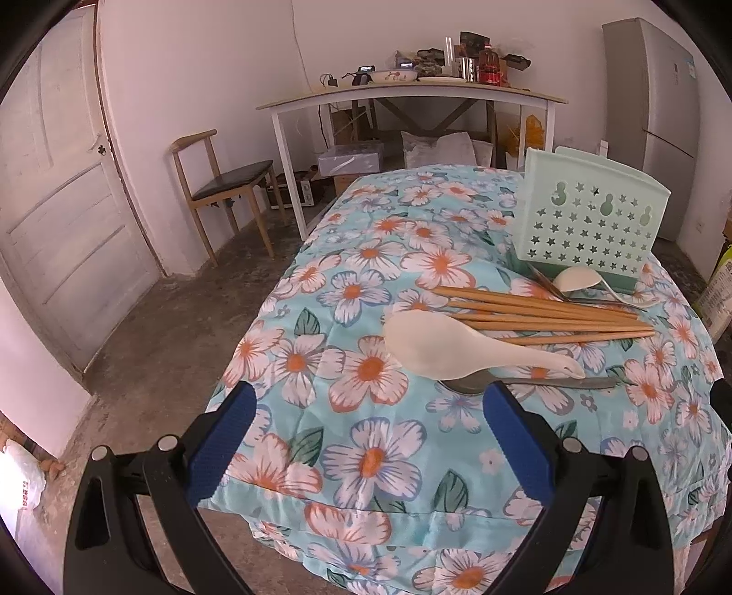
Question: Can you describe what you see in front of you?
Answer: I see my gripper over a table with a flowered cloth, holding chopsticks, spoons and a pale green holder with cut-out holes, in a room with a chair, a door, a refrigerator and a cluttered table at the back.

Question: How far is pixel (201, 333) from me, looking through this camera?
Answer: ~982 millimetres.

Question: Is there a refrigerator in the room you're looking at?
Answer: Yes, at the back right.

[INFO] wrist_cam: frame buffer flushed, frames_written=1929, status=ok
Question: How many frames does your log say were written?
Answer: The log says 1929 frames were written.

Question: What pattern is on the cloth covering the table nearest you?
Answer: Large flowers and leaves on light blue.

